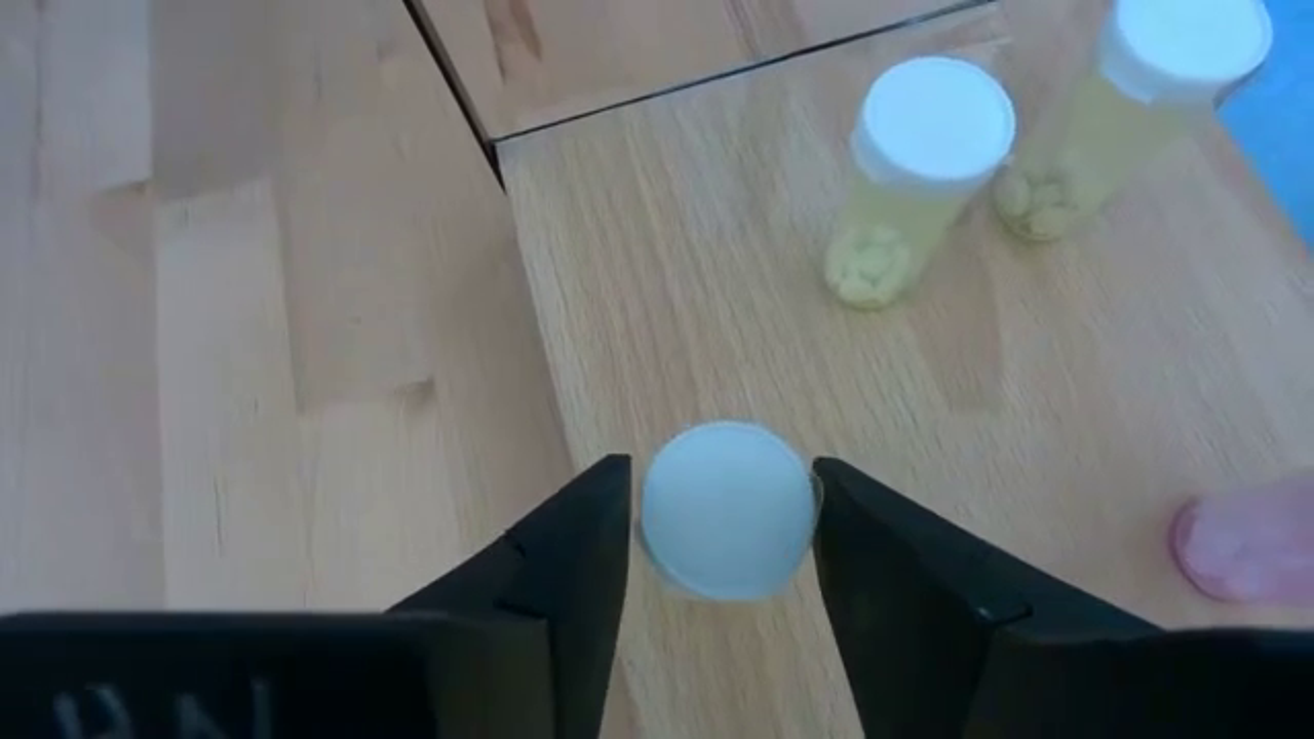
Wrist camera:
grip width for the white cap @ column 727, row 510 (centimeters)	2.6
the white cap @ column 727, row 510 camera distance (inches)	3.9
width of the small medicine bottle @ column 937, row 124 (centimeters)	2.4
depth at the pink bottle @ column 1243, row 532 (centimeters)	13.0
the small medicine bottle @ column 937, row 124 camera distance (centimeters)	11.6
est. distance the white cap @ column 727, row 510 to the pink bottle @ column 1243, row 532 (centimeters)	10.9
